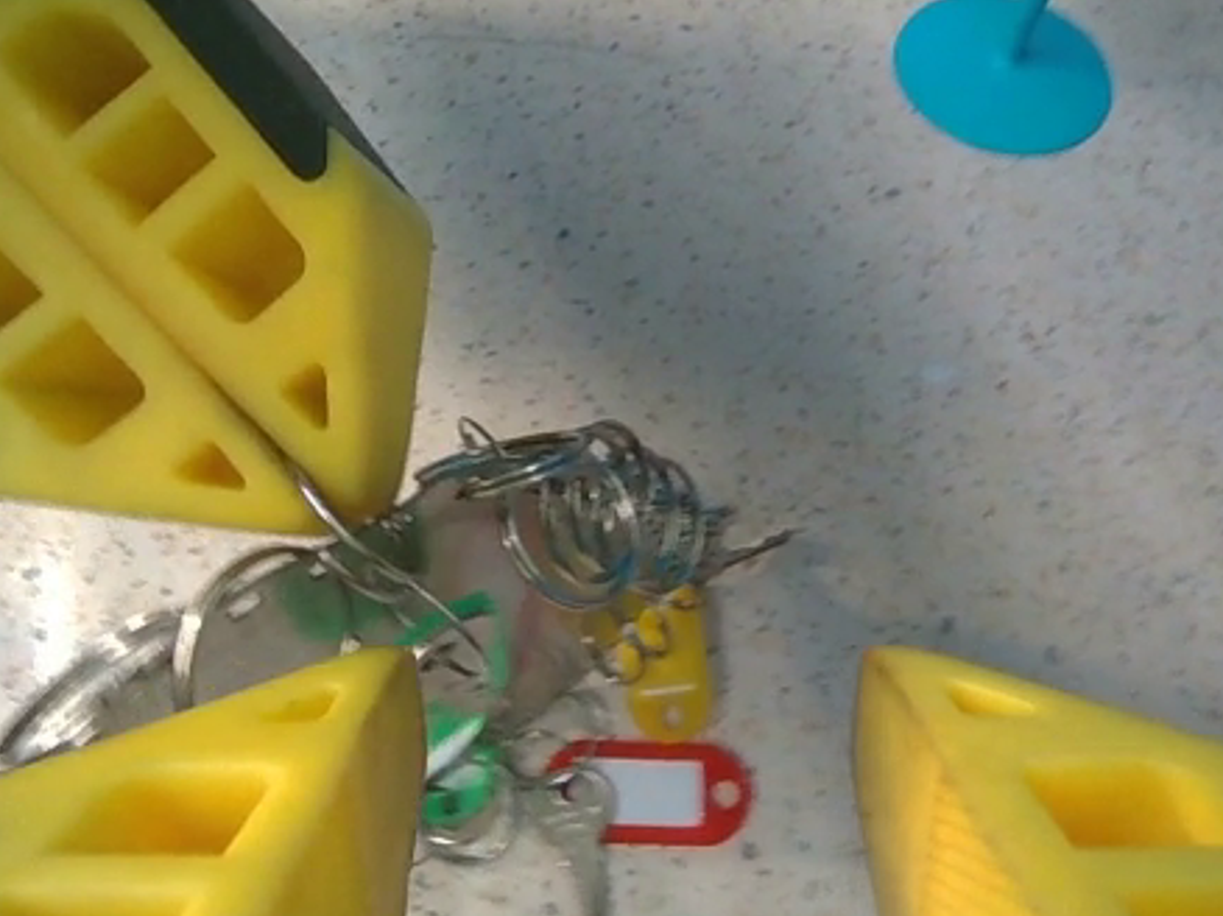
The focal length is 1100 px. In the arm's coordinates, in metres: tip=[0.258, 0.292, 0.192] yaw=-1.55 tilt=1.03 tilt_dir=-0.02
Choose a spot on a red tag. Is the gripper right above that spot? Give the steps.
Red tag: pixel (682, 791)
Spot straight below the gripper: (596, 885)
Gap right in the image ~ 0.020 m
Gap up in the image ~ 0.020 m
Image right, in the arm's axes = (cos(yaw), sin(yaw)) = (cos(-1.55), sin(-1.55)) = (0.021, -1.000)
Image up, in the arm's axes = (-sin(yaw), cos(yaw)) = (1.000, 0.021)
Move = gap right * image right + gap up * image up = 0.020 * (0.021, -1.000) + 0.020 * (1.000, 0.021) = (0.020, -0.020) m
Goal = tip + move = (0.258, 0.292) + (0.020, -0.020) = (0.278, 0.272) m
Length of the move = sqrt(0.020**2 + (-0.020)**2) = 0.028 m
Lined up (within 0.02 m)? 0.028 >= 0.02, so no
